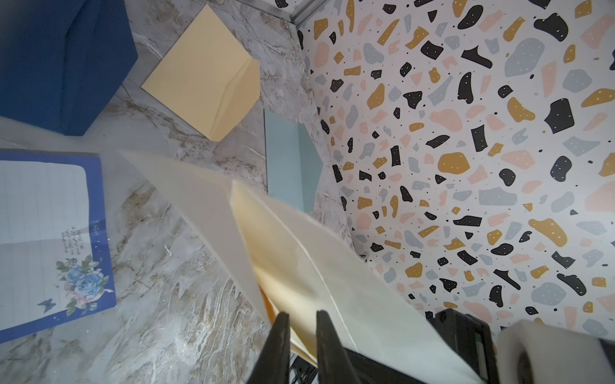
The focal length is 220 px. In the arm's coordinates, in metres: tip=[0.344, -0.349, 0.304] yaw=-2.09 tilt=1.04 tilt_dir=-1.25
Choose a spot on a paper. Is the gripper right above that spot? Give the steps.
Paper: at (203, 80)
Going straight down, the gripper lands at: (137, 278)
Error right in the image ≈ 0.048 m
Error up in the image ≈ 0.304 m
Image right, in the arm's axes = (cos(yaw), sin(yaw)) = (cos(-2.09), sin(-2.09)) = (-0.496, -0.868)
Image up, in the arm's axes = (-sin(yaw), cos(yaw)) = (0.868, -0.496)
Move = error right × image right + error up × image up = 0.048 × (-0.496, -0.868) + 0.304 × (0.868, -0.496) = (0.240, -0.192) m
New position = tip + move = (0.344, -0.349) + (0.240, -0.192) = (0.584, -0.541) m
Length of the move = √(0.240² + (-0.192)²) = 0.307 m
Lined up (within 0.02 m)? 0.307 ≥ 0.02, so no
